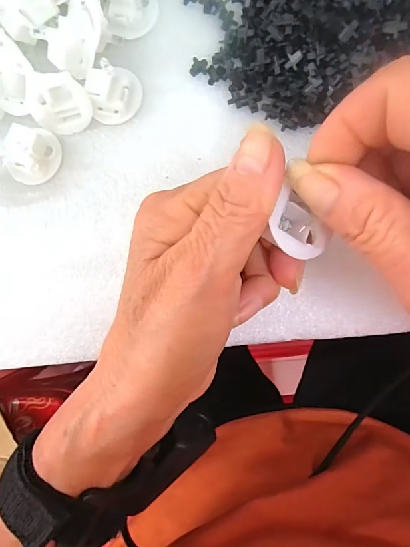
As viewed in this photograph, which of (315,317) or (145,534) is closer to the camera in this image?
(315,317)

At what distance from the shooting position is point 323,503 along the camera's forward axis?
0.25 metres

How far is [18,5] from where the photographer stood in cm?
19.9

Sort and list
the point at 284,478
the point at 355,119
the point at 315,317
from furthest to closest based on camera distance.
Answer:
the point at 284,478, the point at 315,317, the point at 355,119

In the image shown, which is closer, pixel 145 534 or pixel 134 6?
pixel 134 6

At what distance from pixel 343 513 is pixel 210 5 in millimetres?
318

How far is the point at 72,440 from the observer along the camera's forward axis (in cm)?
14.2

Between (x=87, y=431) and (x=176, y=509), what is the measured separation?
191 mm

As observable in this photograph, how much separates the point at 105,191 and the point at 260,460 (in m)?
0.23

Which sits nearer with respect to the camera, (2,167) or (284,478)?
(2,167)

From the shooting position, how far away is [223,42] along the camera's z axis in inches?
8.18

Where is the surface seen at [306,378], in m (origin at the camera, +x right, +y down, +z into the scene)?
(0.127, 0.131, 0.465)

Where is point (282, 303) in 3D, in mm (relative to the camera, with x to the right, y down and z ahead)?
(42, 16, 203)

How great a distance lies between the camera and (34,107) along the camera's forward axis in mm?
202

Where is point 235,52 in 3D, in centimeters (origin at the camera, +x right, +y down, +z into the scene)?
(1.7, -12.1, 20.5)

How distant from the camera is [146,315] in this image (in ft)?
0.43

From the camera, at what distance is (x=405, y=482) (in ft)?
0.85

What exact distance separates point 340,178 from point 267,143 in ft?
0.09

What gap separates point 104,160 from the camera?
0.703 feet

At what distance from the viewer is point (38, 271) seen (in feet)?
0.71

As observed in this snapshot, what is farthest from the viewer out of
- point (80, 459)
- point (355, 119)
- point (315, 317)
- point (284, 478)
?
point (284, 478)

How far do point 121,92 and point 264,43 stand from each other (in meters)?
0.08

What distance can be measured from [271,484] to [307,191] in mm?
232
